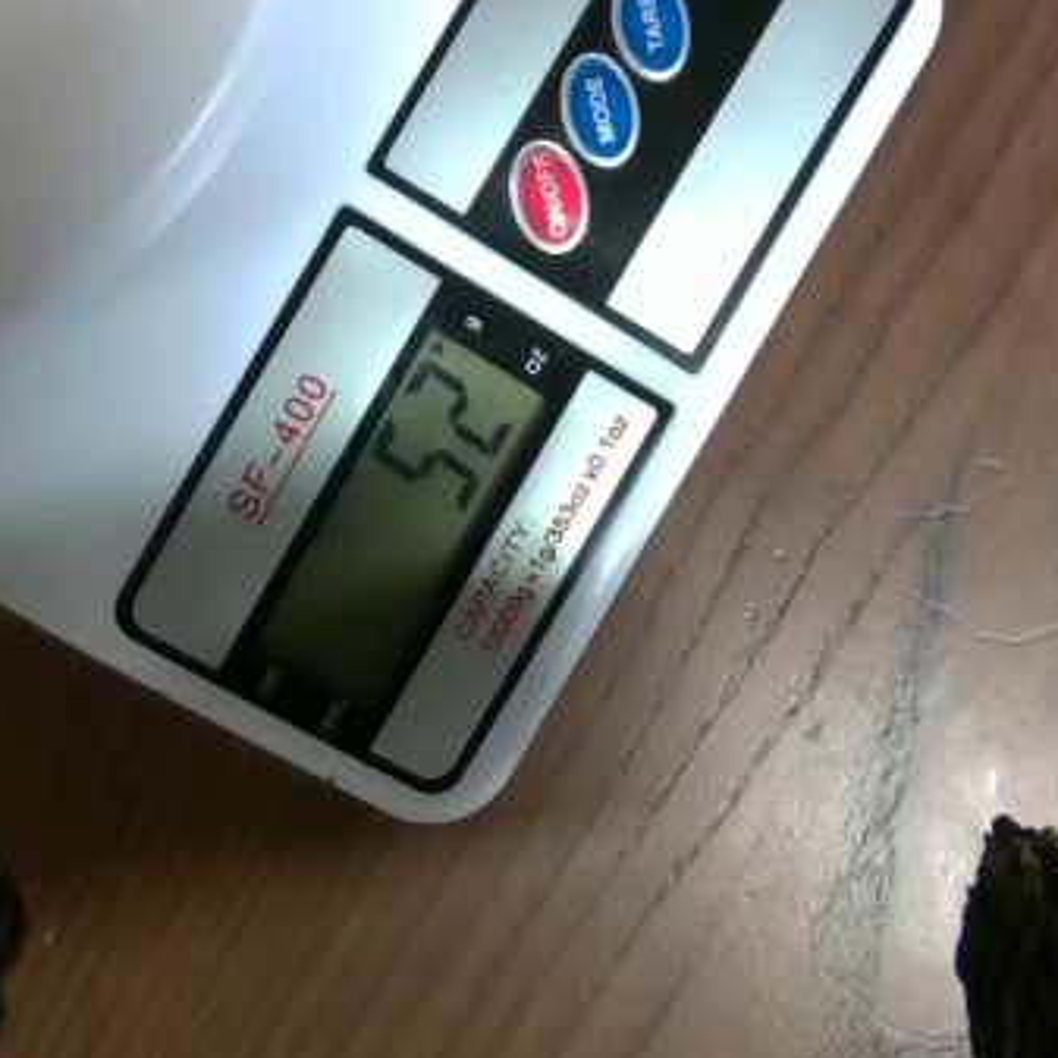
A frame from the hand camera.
> I'd like to know the width of the display. Use cm.
2.0
